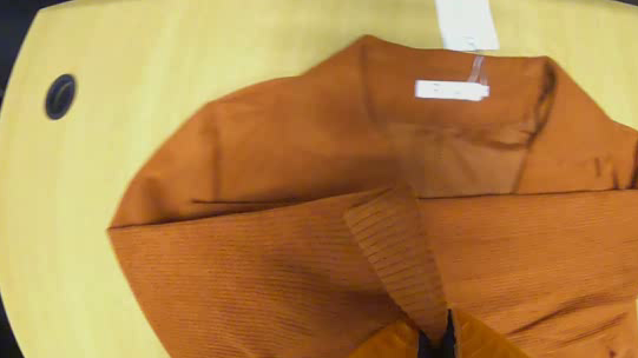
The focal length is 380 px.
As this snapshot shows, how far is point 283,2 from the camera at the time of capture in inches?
12.81

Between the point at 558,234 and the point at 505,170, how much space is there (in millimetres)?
74

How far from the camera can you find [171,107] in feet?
1.115

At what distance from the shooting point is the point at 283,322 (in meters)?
0.262

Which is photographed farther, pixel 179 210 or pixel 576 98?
pixel 179 210

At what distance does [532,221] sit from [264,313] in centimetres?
21.4

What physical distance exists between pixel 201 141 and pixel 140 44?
0.525 feet

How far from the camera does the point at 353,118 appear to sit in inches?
11.71

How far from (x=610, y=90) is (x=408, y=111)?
196 mm

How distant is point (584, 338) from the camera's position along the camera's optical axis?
22.7 cm

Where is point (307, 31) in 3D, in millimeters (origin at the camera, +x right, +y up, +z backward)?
(-18, 149, -319)

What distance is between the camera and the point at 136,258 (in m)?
0.301

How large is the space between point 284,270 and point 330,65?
18.5 cm

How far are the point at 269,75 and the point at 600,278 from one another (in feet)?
1.122

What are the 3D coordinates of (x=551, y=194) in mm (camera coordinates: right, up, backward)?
(172, -16, -244)

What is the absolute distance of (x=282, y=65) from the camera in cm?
32.1

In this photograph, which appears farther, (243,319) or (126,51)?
(126,51)

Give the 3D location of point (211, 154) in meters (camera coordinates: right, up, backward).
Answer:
(-0.095, 0.022, -0.319)

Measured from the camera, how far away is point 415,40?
30.1 centimetres

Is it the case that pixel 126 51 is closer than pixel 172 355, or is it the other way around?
pixel 172 355

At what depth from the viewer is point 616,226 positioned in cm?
23.0
